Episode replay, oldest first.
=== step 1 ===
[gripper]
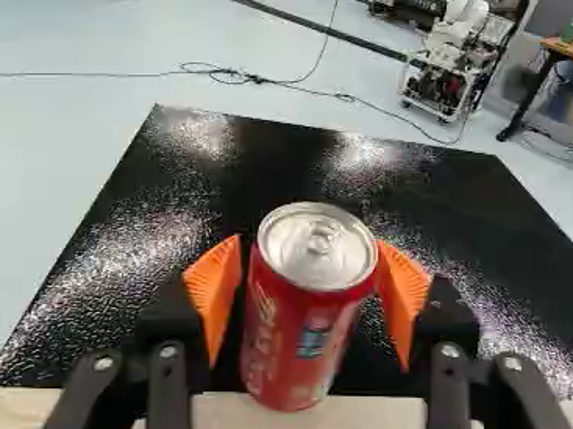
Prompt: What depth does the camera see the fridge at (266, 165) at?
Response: around 0.42 meters

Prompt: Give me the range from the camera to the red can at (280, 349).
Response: around 0.18 meters

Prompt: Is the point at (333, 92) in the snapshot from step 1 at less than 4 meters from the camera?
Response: yes

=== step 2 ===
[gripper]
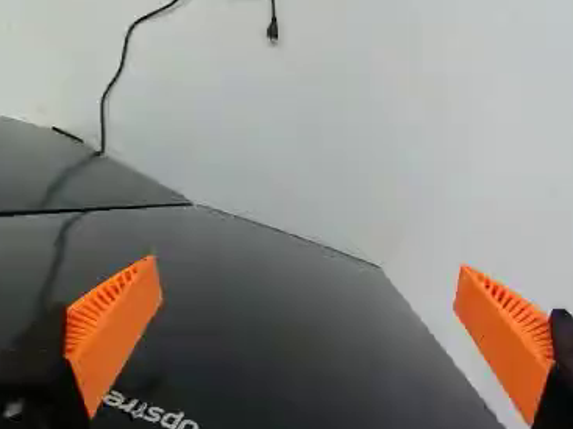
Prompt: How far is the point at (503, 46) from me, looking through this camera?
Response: around 0.86 meters

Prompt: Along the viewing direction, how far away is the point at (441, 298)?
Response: around 0.90 meters

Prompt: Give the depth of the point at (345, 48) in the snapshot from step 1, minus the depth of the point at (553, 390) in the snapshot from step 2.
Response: 3.62 meters

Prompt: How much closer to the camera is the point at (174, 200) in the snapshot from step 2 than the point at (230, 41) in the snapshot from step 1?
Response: 2.39 meters

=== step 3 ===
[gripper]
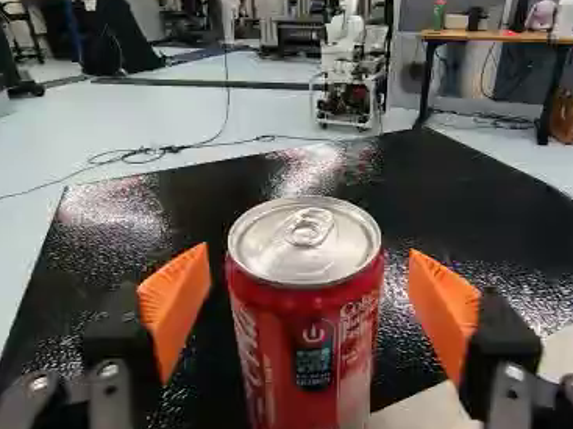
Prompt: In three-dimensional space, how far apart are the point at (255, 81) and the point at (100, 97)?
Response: around 1.67 meters

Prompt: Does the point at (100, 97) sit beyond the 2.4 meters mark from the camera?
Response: yes

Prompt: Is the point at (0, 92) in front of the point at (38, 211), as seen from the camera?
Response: no

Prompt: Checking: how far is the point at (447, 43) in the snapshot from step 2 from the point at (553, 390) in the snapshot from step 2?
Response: around 0.96 meters

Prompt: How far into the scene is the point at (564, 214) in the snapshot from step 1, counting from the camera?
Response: around 2.02 meters

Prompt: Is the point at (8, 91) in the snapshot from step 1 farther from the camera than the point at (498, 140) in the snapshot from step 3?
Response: no

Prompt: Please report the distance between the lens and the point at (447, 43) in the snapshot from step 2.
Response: around 0.88 meters

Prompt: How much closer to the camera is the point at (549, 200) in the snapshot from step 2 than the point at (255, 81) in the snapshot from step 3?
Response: 3.51 meters

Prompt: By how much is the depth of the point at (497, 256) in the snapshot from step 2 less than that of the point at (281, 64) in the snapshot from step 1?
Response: 2.14 meters

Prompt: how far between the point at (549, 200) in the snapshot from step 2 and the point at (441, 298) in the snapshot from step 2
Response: around 0.36 meters

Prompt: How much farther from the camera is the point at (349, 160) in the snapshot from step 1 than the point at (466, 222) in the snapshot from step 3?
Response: 0.12 meters

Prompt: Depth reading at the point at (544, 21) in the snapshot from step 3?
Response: around 2.54 meters

